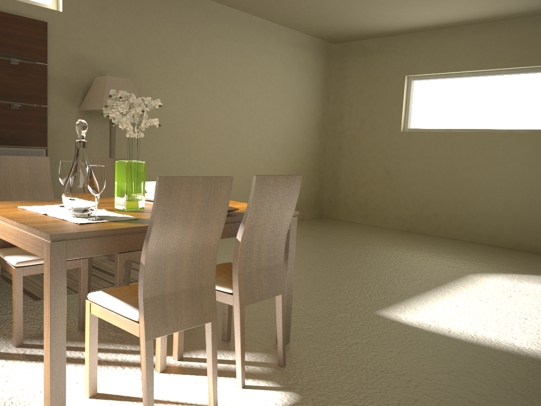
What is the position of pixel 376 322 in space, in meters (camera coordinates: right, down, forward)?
(0.73, 0.82, 3.21)

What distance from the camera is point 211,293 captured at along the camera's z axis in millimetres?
2010

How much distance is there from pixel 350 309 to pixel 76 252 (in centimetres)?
223

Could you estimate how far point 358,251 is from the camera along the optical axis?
5.54 metres

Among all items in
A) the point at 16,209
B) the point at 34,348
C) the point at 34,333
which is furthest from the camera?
the point at 34,333

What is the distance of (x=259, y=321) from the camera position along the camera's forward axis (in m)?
3.12

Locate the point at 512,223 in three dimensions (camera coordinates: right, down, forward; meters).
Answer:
(3.22, 0.28, 6.22)

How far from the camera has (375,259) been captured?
5.19 metres

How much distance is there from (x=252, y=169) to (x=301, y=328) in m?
4.10

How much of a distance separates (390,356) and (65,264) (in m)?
1.84

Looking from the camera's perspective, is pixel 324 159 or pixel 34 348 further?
pixel 324 159

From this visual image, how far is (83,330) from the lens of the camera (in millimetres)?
2811

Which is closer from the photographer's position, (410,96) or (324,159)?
(410,96)

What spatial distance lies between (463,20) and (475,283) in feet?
12.4

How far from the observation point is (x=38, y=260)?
2573 mm

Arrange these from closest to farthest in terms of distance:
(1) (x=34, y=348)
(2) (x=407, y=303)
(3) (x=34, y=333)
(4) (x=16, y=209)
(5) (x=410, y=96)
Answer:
1. (4) (x=16, y=209)
2. (1) (x=34, y=348)
3. (3) (x=34, y=333)
4. (2) (x=407, y=303)
5. (5) (x=410, y=96)

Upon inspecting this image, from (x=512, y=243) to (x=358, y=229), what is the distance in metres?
2.10

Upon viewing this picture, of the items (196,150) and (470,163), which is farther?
(470,163)

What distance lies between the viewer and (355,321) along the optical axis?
3.21 meters

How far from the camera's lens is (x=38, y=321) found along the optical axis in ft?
9.59

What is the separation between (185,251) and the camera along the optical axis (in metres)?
1.88

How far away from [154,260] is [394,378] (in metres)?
1.43

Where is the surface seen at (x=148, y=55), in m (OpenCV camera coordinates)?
(-1.42, -1.70, 5.42)
